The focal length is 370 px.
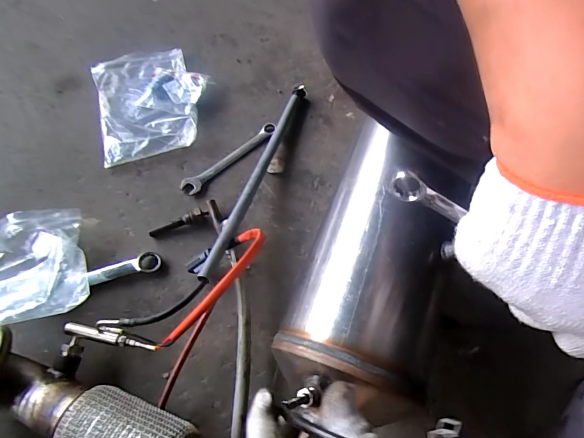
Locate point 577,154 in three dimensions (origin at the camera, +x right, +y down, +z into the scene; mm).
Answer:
(115, -26, 148)

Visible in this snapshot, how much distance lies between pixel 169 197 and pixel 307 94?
30.8 cm

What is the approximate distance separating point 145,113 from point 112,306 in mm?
337

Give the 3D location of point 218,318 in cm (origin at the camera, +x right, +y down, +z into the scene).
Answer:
(-9.9, 13.5, 49.6)

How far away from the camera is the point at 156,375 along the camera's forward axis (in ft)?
1.53

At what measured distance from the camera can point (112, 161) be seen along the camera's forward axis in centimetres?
58.7

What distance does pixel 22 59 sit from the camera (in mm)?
699

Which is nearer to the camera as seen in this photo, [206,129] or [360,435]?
[360,435]

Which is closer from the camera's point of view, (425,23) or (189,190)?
(425,23)

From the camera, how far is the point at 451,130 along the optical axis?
0.29 meters

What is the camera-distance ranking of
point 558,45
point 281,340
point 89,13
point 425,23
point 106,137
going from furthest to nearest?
point 89,13 > point 106,137 > point 281,340 > point 425,23 > point 558,45

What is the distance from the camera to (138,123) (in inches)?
24.97

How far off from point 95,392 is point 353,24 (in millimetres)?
427

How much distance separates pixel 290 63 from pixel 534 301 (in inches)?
25.84

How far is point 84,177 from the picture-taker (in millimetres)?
586

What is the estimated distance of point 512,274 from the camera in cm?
19.0

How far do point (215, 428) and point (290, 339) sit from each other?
207 mm

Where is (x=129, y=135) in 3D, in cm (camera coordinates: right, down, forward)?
(-27.2, -14.0, 61.6)

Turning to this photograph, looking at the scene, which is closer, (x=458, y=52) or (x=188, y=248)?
(x=458, y=52)

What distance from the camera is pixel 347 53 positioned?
287 millimetres

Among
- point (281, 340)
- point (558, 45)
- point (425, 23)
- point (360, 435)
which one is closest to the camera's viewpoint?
point (558, 45)

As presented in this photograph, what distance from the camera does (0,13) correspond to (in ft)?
2.46

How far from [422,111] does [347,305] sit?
0.560 feet
